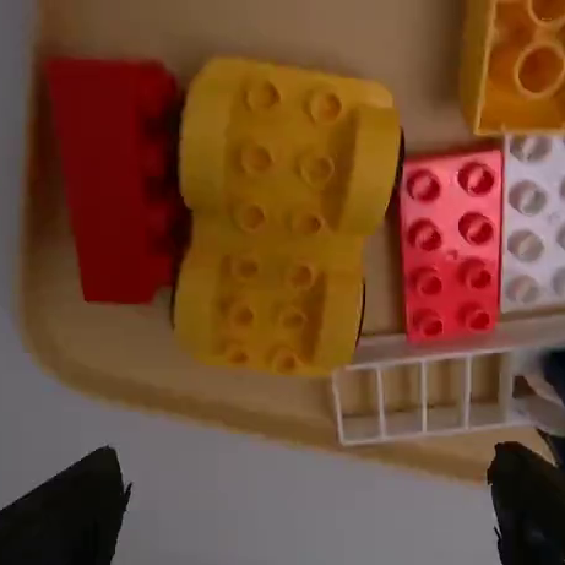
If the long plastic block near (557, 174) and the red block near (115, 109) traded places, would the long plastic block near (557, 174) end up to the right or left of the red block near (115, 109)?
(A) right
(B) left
B
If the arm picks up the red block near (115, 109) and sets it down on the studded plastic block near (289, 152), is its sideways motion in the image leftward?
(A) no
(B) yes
A
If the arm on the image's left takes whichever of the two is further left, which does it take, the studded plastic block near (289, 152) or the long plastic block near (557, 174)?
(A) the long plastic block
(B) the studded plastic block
B
